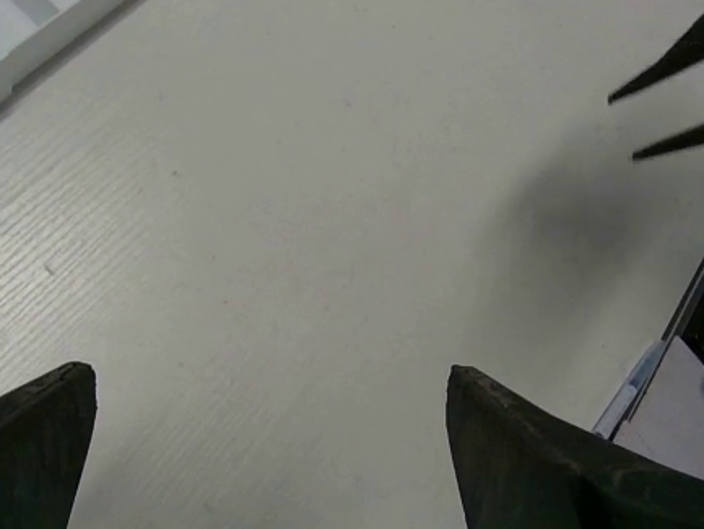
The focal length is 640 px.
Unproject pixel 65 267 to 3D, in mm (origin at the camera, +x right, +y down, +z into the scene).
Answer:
(-151, 2, 325)

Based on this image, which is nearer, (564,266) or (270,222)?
(270,222)

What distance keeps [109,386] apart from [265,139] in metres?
0.176

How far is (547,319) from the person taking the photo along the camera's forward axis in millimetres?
467

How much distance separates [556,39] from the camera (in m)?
0.537

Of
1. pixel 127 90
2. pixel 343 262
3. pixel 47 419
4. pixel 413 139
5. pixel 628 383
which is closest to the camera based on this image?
pixel 47 419

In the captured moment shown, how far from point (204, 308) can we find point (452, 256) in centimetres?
17.7

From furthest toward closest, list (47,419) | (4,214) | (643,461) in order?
(4,214)
(47,419)
(643,461)

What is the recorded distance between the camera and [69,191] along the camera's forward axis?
335mm

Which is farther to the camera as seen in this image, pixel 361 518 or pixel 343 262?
pixel 343 262

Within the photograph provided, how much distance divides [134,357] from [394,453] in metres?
0.167

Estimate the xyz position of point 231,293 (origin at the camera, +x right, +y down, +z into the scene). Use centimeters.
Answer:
(-7.0, 1.7, 36.4)

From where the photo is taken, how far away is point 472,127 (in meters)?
0.476

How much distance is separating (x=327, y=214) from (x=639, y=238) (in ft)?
0.894

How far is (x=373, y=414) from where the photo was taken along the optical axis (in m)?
0.388

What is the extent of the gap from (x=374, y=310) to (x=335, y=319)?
2.8 cm

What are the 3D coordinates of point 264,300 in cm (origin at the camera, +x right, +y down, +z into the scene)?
(-5.2, 2.1, 37.2)

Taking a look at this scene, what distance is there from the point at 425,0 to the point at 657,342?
0.312 meters

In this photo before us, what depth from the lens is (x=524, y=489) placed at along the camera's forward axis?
98mm

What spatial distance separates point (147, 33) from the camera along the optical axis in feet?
1.238

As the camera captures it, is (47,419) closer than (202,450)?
Yes

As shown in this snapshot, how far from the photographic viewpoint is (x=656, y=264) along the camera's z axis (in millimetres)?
530

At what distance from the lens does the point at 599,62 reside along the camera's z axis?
0.554m
